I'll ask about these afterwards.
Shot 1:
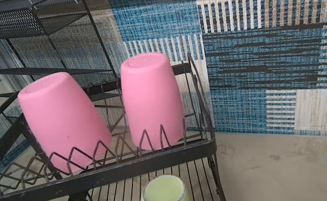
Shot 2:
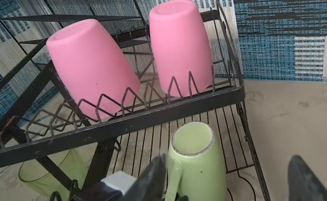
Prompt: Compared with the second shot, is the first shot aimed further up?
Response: Yes.

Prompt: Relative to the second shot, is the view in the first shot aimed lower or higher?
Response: Higher.

